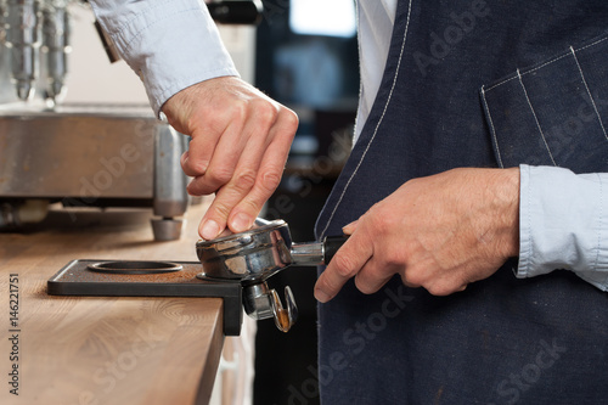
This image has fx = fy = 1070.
camera range to the black tamping mat located at (148, 283) - 799mm
camera range to point (572, 308) - 866mm
camera range to point (530, 336) - 877mm
